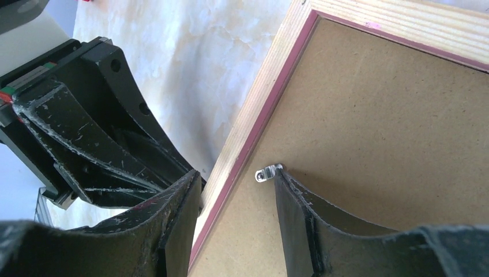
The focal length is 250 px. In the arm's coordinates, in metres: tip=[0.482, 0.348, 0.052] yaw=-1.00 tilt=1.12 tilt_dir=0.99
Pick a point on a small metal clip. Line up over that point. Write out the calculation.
Small metal clip: pixel (265, 174)
Where the gripper would land: (257, 173)
Error right in the picture ~ 0.006 m
Error up in the picture ~ 0.000 m
Picture right, in the arm's axes = (cos(yaw), sin(yaw)) = (cos(-1.00), sin(-1.00)) = (0.540, -0.841)
Picture up, in the arm's axes = (-sin(yaw), cos(yaw)) = (0.841, 0.540)
Move = error right * picture right + error up * picture up = 0.006 * (0.540, -0.841) + 0.000 * (0.841, 0.540) = (0.003, -0.005) m
Target = tip + move = (0.482, 0.348) + (0.003, -0.005) = (0.485, 0.343) m
Distance to move = sqrt(0.003**2 + (-0.005)**2) = 0.006 m
Lined up before moving (within 0.02 m)? 0.006 < 0.02, so yes
